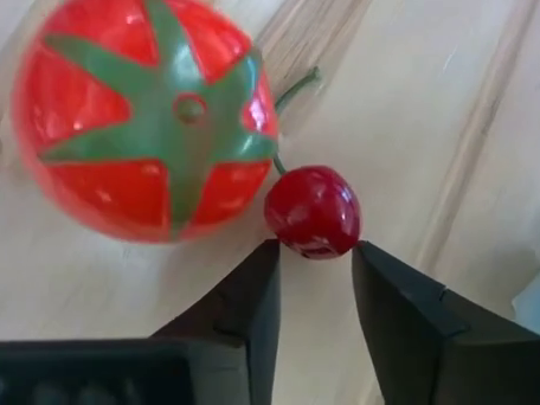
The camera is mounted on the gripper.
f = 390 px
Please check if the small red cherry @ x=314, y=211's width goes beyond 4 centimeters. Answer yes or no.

No

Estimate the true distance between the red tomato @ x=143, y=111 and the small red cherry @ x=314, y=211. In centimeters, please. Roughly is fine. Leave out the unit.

5

